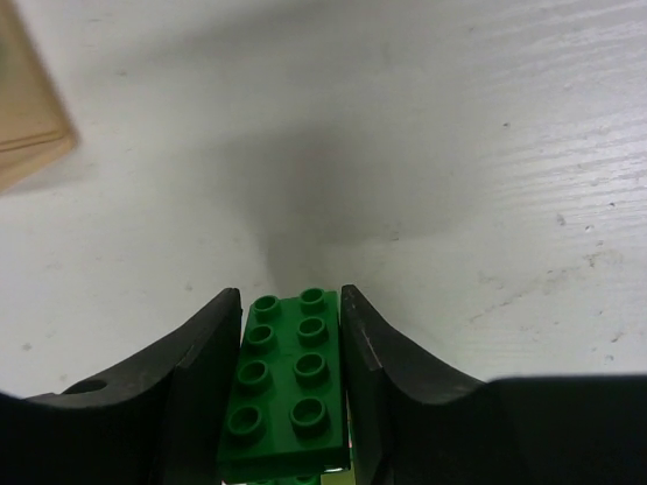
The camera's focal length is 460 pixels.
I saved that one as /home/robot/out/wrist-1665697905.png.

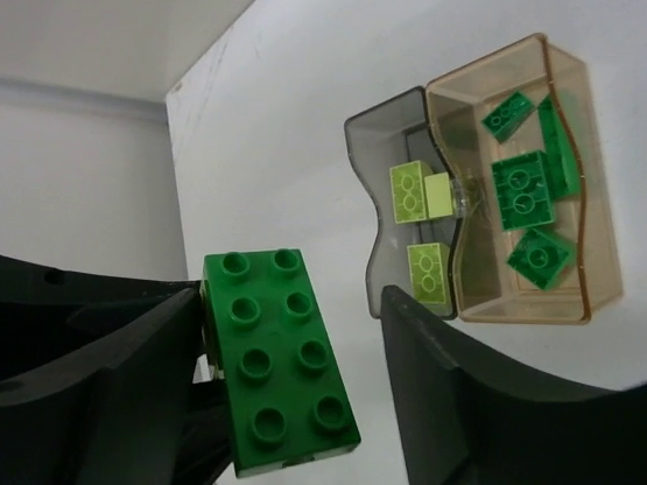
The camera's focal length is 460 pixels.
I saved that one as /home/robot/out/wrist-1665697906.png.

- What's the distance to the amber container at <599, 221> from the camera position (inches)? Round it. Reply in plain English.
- The depth of the amber container at <599, 221> is 11 inches.
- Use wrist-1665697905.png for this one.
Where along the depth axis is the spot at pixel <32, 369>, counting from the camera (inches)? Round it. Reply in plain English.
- In camera coordinates, the spot at pixel <32, 369> has a depth of 10 inches.
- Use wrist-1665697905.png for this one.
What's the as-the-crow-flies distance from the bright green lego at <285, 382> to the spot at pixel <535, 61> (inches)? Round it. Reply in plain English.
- The distance of the bright green lego at <285, 382> from the spot at pixel <535, 61> is about 4 inches.
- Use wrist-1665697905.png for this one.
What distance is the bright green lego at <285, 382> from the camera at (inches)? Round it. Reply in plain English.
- The picture puts the bright green lego at <285, 382> at a depth of 5 inches.
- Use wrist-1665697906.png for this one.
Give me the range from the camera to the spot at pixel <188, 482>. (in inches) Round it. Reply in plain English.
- The camera is separated from the spot at pixel <188, 482> by 6 inches.
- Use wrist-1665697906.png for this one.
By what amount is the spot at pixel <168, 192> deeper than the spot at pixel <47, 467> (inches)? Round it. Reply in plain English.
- Along the optical axis, the spot at pixel <168, 192> is offset behind the spot at pixel <47, 467> by 33 inches.
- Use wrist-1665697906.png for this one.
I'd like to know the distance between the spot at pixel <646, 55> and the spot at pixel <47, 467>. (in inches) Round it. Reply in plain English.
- Measured in 3D, the distance from the spot at pixel <646, 55> to the spot at pixel <47, 467> is 13 inches.
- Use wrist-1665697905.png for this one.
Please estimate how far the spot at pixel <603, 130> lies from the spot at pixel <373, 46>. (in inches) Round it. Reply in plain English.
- Between the spot at pixel <603, 130> and the spot at pixel <373, 46>, the distance is 3 inches.
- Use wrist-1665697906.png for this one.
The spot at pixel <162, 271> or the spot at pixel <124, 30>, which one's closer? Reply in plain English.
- Of the spot at pixel <124, 30> and the spot at pixel <162, 271>, nearest the camera position is the spot at pixel <124, 30>.
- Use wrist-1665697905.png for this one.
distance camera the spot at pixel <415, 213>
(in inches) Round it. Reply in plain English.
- Relative to the camera, the spot at pixel <415, 213> sits at a depth of 6 inches.
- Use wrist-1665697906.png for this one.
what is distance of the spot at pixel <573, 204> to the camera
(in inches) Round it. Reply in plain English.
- In camera coordinates, the spot at pixel <573, 204> has a depth of 11 inches.
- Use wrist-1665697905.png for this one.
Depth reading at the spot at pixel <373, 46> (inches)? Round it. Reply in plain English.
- The spot at pixel <373, 46> appears at a camera distance of 5 inches.
